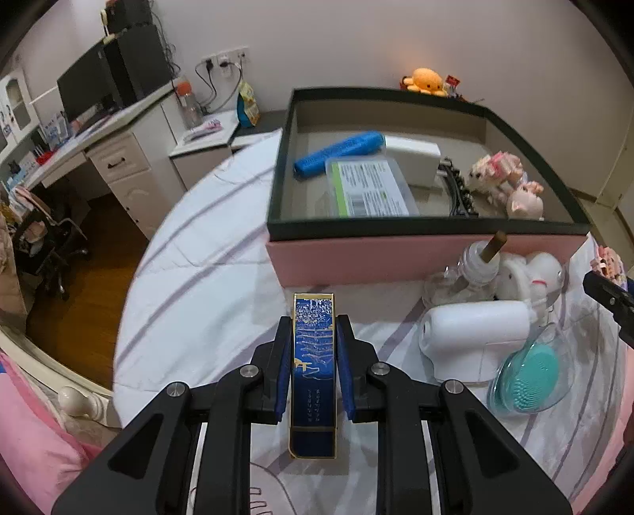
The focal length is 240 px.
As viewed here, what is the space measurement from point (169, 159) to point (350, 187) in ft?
3.48

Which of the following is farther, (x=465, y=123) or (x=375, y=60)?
(x=375, y=60)

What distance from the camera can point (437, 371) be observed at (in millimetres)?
106

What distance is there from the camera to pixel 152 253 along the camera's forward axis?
7.37 inches

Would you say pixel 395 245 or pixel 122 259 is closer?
pixel 395 245

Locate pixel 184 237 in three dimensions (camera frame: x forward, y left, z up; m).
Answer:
(0.191, 0.109, 0.020)

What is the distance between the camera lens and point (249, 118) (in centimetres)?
95.6

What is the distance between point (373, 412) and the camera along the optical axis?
0.06 metres

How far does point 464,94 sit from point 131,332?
1.58 m

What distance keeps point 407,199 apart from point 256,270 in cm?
11.4

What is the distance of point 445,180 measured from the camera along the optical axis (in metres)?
0.21

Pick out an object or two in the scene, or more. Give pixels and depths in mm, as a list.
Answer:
- pink bin (396,261): 135 mm
- blue box (314,376): 92 mm

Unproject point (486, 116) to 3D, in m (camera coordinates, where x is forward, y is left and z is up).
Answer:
(0.234, -0.250, 0.206)

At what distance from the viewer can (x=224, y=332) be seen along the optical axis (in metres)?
0.14

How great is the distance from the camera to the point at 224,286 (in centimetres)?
16.1

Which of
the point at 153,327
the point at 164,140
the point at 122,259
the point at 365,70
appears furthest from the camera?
the point at 122,259

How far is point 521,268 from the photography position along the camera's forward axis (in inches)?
4.23
